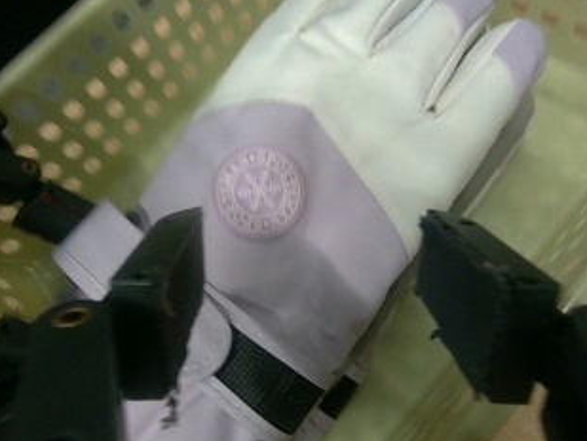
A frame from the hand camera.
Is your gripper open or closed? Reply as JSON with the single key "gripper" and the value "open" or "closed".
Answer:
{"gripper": "open"}
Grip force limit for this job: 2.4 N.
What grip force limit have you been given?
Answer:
2.4 N
What's the distance to the glove at [297, 194] from the camera position (centimetres)?
Answer:
Depth: 11.5 centimetres.
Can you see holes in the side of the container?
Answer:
Yes, there are rows of small holes in its side.
Work out how far the round badge at [257, 194] is from the camera's viewpoint. Answer in centimetres.
Answer:
That's 11.5 centimetres.
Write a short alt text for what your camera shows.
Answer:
A white and lavender glove with a round emblem lies in a pale green basket, with dark gripper jaws on either side.
